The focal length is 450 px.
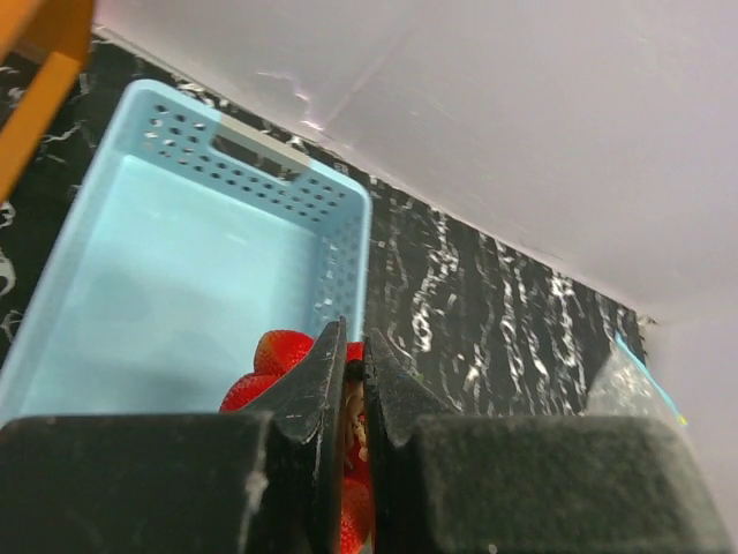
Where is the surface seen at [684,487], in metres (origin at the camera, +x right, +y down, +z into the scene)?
(0.022, 0.014, 0.030)

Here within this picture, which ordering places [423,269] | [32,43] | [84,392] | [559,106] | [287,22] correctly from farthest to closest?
1. [423,269]
2. [559,106]
3. [287,22]
4. [32,43]
5. [84,392]

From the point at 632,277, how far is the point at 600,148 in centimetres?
34.2

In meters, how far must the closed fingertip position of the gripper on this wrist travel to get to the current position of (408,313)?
0.368

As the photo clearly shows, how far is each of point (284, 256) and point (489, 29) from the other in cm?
27.6

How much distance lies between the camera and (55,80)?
0.344 m

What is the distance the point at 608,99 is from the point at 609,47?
0.061 meters

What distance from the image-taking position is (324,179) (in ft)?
1.301

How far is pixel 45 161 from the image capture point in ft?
1.127

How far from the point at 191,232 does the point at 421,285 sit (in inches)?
10.55

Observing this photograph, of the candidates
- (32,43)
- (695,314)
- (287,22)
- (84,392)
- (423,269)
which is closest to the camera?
(84,392)

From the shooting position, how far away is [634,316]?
2.760 feet

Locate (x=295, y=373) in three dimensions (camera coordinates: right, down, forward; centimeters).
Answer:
(-1.4, 2.1, 10.0)

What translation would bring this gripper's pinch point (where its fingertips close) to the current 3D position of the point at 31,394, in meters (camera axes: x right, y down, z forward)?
(-0.214, 0.056, 0.143)

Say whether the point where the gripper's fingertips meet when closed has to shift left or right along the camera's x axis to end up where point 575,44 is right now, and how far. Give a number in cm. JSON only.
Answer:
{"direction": "right", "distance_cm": 19.5}

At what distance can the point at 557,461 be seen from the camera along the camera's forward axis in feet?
0.103

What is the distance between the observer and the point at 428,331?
520 millimetres

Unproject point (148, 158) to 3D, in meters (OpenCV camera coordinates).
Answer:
(-0.180, -0.102, 0.380)

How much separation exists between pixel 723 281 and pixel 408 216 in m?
0.566

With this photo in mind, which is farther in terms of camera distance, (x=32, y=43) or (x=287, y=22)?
(x=287, y=22)

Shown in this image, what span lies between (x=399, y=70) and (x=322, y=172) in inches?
5.64

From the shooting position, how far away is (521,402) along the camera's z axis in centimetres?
57.5

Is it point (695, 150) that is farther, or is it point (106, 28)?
point (695, 150)

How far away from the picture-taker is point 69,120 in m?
0.364

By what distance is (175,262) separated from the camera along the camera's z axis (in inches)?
14.74

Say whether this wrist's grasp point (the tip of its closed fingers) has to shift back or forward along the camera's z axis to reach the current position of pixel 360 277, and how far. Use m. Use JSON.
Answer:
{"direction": "forward", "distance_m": 0.227}

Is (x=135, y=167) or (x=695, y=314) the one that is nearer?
(x=135, y=167)
